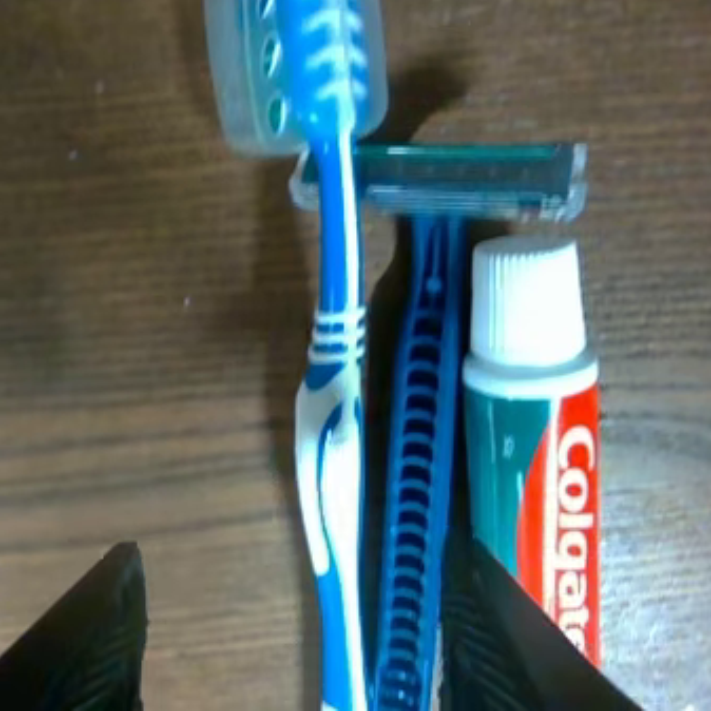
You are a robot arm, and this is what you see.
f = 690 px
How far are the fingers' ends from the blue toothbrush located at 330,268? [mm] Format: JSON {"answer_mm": 46}
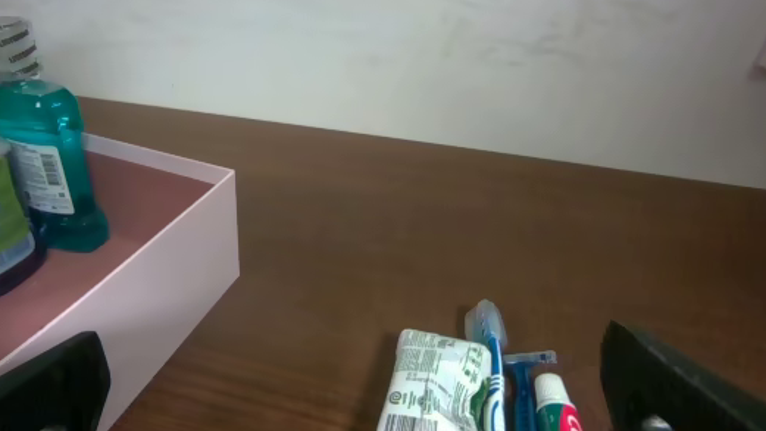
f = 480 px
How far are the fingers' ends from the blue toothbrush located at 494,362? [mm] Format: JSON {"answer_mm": 227}
